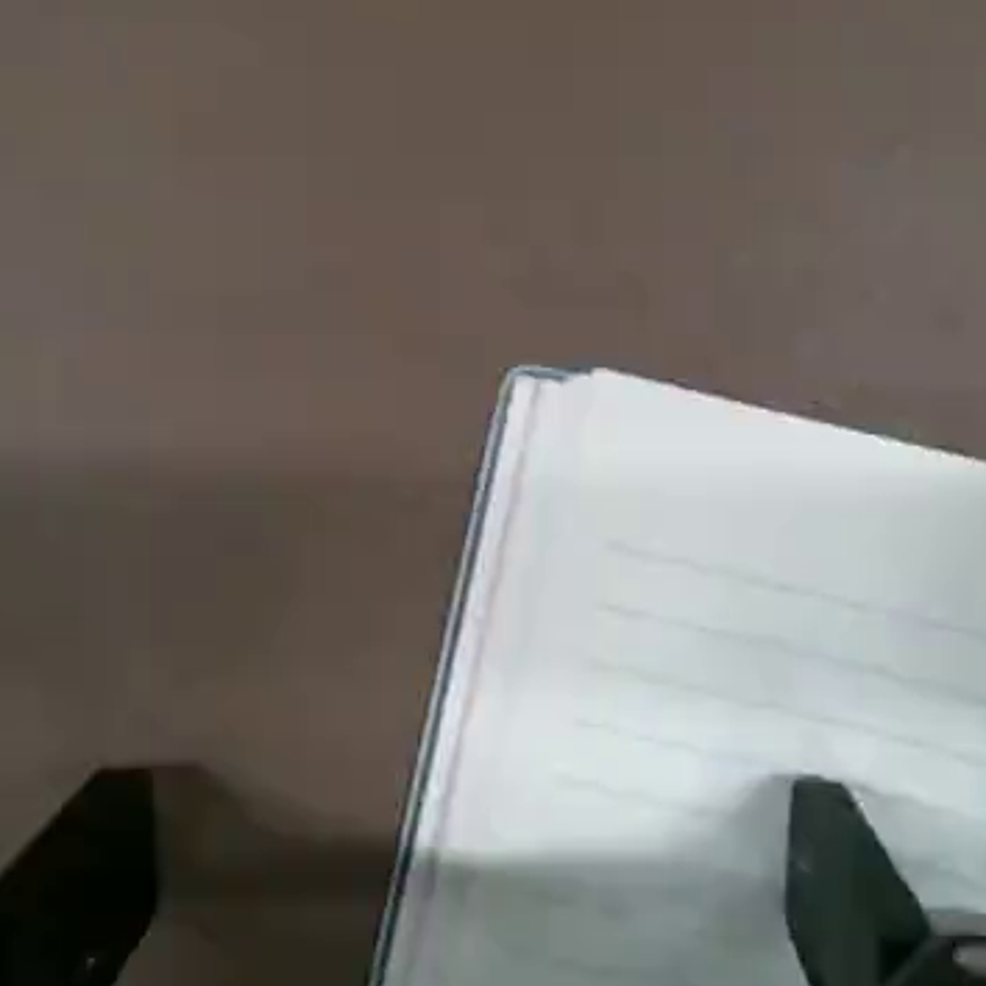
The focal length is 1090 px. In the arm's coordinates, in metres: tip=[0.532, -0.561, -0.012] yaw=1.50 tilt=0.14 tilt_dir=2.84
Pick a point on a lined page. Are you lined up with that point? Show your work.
Lined page: pixel (976, 647)
Going straight down, the gripper lands at: (476, 789)
Error right in the picture ≈ 0.065 m
Error up in the picture ≈ 0.024 m
Picture right, in the arm's axes = (cos(yaw), sin(yaw)) = (cos(1.50), sin(1.50)) = (0.071, 0.997)
Picture up, in the arm's axes = (-sin(yaw), cos(yaw)) = (-0.997, 0.071)
Move = error right * picture right + error up * picture up = 0.065 * (0.071, 0.997) + 0.024 * (-0.997, 0.071) = (-0.019, 0.067) m
Goal = tip + move = (0.532, -0.561) + (-0.019, 0.067) = (0.513, -0.494) m
Length of the move = sqrt((-0.019)^2 + 0.067^2) = 0.070 m
Lined up (within 0.02 m)? 0.070 >= 0.02, so no
